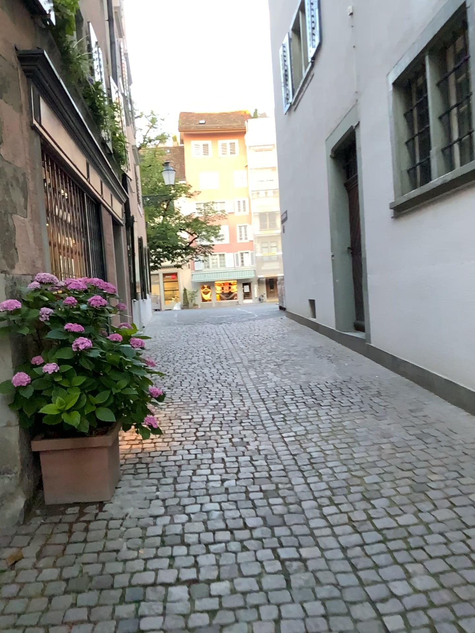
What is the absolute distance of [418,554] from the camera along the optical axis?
2.34 m

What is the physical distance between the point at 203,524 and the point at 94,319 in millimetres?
1320

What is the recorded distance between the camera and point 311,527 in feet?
8.69

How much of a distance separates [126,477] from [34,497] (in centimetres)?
59

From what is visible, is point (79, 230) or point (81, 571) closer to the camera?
point (81, 571)

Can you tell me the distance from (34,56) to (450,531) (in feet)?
11.8

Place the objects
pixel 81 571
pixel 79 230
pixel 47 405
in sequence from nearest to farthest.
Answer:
1. pixel 81 571
2. pixel 47 405
3. pixel 79 230

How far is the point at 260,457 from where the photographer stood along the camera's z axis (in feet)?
11.9

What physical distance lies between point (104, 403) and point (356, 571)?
60.3 inches

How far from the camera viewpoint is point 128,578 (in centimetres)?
228

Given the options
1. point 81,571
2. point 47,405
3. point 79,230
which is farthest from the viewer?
point 79,230

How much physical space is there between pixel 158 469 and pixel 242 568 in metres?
1.27

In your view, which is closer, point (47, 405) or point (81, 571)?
point (81, 571)

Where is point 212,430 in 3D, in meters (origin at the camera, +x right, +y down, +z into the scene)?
(-0.19, 0.98, 4.26)

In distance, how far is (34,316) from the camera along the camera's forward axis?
9.01ft

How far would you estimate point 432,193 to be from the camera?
4559mm

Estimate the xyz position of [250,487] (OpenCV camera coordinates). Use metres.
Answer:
(0.08, 1.06, 3.15)

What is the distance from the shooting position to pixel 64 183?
14.1ft

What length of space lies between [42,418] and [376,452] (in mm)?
2144

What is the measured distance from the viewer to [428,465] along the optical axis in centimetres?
325

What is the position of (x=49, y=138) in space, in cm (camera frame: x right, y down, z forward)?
(-134, -123, 378)

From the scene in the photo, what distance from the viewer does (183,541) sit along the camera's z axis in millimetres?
2561
